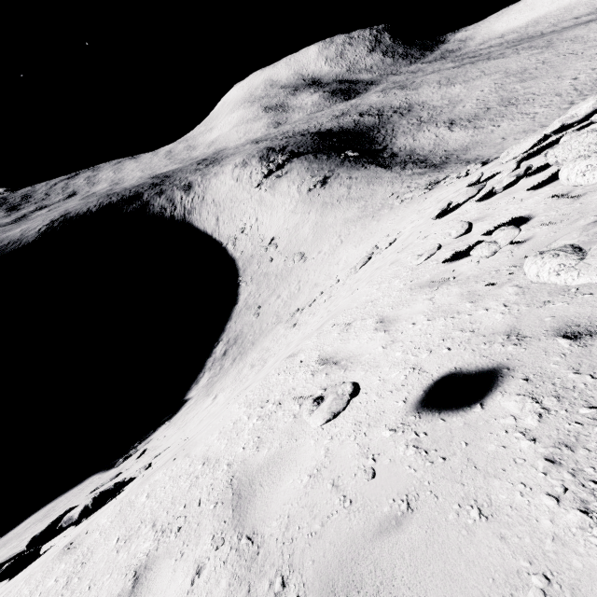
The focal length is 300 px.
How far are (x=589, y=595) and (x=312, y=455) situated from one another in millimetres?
1983

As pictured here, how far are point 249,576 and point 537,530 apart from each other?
1779 millimetres

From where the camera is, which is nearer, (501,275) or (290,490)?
(290,490)

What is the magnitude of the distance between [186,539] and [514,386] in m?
3.11

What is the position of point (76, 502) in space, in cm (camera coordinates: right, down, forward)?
(-1204, 1107, 1622)

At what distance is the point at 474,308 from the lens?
11.5ft

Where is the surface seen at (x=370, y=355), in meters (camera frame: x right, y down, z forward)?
(0.96, 0.76, 3.97)

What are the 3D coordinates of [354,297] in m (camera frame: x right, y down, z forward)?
(1.39, -0.03, 7.37)

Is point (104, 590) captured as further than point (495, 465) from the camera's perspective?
Yes

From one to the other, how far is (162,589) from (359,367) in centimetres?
278

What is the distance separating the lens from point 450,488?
5.83 ft

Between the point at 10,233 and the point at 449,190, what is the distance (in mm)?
87853

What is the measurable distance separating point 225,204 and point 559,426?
66607mm

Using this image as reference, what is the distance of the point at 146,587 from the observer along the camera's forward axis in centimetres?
249

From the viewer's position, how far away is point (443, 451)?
6.64ft

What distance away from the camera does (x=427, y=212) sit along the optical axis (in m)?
18.5

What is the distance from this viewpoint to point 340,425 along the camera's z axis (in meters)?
2.97

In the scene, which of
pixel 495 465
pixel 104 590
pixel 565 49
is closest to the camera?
pixel 495 465

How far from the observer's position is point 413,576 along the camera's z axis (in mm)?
1489

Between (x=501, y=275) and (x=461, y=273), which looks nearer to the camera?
(x=501, y=275)

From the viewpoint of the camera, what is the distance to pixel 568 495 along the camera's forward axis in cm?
142

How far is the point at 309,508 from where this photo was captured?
226cm

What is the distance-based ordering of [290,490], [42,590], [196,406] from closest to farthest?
[290,490] < [42,590] < [196,406]
